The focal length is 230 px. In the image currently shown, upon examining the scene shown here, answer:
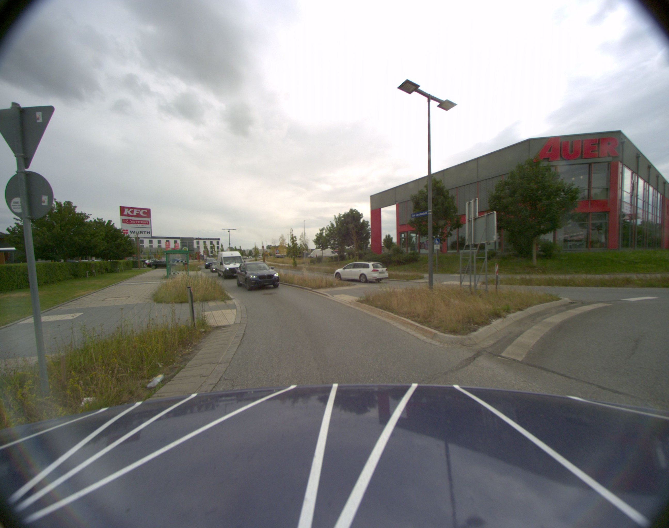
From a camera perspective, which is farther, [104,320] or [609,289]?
[609,289]

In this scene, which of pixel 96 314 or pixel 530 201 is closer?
pixel 96 314

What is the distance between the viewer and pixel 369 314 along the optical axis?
23.6 feet

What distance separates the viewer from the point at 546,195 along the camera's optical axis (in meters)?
15.9

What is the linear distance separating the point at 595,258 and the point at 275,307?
2455 cm

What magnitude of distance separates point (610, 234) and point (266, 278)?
100ft

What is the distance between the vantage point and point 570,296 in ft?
31.2

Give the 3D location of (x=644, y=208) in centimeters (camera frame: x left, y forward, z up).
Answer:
(-3724, 2836, 695)

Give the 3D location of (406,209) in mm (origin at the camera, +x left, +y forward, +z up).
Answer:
(-10552, 35037, 8464)

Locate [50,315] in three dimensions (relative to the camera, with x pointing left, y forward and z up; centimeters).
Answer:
(967, 796, -167)

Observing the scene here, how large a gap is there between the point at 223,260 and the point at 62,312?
14.1m

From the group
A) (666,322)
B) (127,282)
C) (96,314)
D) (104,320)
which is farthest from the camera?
(127,282)

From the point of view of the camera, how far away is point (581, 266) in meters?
17.1

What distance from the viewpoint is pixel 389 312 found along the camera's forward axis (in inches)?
272

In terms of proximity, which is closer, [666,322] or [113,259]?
[666,322]

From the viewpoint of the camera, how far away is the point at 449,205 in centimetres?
2160

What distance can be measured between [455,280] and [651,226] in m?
37.8

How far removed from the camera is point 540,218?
52.7 ft

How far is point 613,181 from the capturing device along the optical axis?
69.8 ft

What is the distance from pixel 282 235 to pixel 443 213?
153 feet

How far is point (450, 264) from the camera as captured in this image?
2348cm

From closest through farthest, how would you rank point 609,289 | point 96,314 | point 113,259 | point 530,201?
point 96,314 → point 609,289 → point 530,201 → point 113,259

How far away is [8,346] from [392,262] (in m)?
28.7
